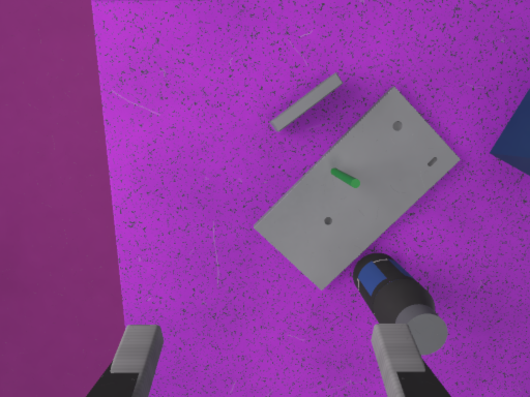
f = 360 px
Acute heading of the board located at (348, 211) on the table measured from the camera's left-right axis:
46 deg
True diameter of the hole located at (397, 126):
0.8 cm
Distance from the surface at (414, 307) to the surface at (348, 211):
9.7 cm
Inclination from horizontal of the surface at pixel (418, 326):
0 deg
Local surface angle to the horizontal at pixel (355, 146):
0 deg
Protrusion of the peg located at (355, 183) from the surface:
6.6 cm
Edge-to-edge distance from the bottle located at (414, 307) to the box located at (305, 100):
13.9 cm
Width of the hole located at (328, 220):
0.7 cm
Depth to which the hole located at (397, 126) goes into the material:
0.4 cm
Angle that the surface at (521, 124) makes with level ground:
90 deg
